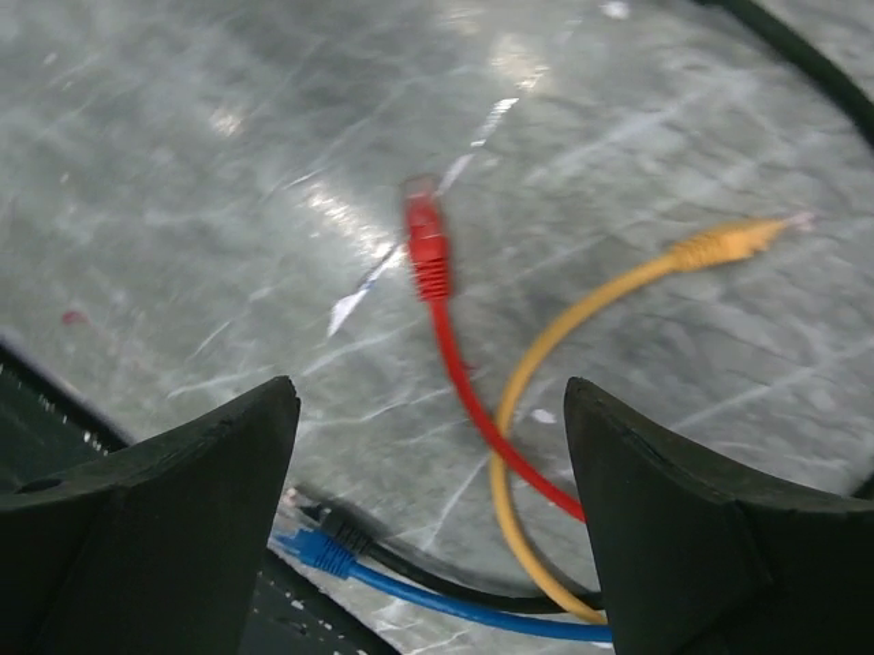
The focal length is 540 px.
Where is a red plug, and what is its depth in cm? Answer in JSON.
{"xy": [429, 244], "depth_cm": 18.9}
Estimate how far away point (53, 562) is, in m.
0.06
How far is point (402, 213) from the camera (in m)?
0.20
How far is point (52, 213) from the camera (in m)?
0.22
